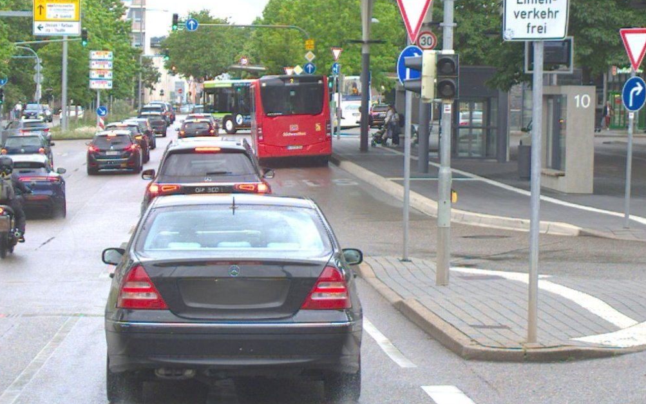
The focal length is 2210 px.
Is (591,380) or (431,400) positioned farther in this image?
(591,380)

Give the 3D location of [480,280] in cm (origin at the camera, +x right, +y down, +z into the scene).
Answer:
(192, 96, 2714)

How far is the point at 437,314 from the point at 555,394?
6.79 m

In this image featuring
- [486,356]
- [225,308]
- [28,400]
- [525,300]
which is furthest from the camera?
[525,300]

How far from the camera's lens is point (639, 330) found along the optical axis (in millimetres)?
20365

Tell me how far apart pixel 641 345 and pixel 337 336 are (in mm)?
6300

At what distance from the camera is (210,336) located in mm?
13385

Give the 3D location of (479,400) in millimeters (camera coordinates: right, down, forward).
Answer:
(1047, 1318, 14823)

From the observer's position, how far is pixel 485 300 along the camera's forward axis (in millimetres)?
23297

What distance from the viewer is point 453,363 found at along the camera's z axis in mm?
17821

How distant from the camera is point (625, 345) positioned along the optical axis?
62.1ft

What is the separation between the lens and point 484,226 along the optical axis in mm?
40304

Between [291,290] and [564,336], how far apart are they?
19.6ft

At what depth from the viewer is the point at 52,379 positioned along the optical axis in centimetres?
1639

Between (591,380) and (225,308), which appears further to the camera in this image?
(591,380)

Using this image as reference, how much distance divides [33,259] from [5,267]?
1398mm

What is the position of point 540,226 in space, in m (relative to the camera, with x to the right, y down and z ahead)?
(3.91, 0.44, 39.94)

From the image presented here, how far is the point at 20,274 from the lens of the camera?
29678mm

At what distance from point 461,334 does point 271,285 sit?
6.34 metres

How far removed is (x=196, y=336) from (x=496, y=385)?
11.4ft

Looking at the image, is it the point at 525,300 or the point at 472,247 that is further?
the point at 472,247

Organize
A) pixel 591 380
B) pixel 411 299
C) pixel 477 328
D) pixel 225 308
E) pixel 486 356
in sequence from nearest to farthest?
pixel 225 308 < pixel 591 380 < pixel 486 356 < pixel 477 328 < pixel 411 299

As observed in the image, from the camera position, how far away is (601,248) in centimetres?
3494
